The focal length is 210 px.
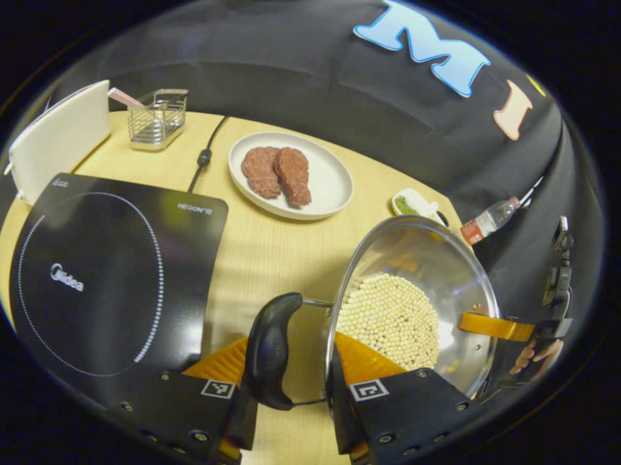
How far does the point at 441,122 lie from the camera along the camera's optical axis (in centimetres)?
44.8

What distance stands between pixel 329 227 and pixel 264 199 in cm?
11.5

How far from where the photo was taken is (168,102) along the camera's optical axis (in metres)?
0.22

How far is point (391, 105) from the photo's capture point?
0.42 meters

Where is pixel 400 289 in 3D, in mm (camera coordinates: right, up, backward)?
(115, -80, -234)

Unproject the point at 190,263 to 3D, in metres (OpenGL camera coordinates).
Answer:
(-0.099, -0.030, -0.149)

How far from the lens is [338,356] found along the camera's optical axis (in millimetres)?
99

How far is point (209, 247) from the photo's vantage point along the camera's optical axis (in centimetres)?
16.7

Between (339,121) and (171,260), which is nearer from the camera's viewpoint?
(171,260)

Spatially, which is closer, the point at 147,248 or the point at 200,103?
the point at 147,248

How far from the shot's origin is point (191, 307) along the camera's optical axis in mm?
129

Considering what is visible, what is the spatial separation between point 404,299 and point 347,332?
0.328ft

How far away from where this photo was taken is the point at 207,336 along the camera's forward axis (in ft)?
0.52

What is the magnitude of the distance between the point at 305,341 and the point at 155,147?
40.8cm

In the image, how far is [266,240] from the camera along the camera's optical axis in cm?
25.8

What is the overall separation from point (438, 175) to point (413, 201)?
0.31m

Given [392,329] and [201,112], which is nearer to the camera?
[392,329]
